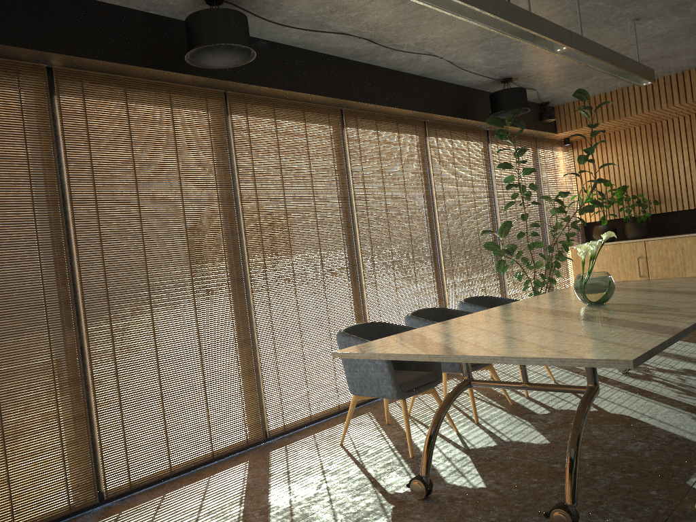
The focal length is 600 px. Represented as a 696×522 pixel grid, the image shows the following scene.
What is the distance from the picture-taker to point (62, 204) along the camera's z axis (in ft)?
13.6

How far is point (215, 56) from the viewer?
4.28 meters

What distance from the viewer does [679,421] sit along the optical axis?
4.49 metres

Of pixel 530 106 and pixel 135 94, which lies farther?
pixel 530 106

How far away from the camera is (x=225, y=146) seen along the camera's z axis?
517 centimetres

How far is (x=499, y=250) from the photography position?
799cm

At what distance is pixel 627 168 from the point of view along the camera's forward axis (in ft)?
32.4

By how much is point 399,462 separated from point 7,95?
144 inches

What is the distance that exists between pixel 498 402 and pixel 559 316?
1.73m

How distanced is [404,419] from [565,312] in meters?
1.41

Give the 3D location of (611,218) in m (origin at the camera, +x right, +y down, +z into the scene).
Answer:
(4.41, -0.71, 10.10)

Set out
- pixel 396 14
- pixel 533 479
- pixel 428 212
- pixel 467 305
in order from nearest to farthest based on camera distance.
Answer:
1. pixel 533 479
2. pixel 396 14
3. pixel 467 305
4. pixel 428 212

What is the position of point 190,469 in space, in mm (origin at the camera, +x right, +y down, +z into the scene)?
(-1228, 1625, 4703)

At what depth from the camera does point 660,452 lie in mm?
3939

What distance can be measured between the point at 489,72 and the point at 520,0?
6.71 ft

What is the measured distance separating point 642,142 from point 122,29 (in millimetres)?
8307

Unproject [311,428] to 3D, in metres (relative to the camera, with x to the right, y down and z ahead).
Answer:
(-0.33, 1.53, 5.51)

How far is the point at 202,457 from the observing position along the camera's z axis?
4.76 meters

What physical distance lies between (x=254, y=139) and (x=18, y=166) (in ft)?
6.64

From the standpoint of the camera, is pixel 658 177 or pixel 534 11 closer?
pixel 534 11

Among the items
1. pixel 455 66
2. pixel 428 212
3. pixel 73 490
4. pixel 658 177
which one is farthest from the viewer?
pixel 658 177

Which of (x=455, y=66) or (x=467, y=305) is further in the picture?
(x=455, y=66)

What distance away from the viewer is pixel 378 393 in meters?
4.59
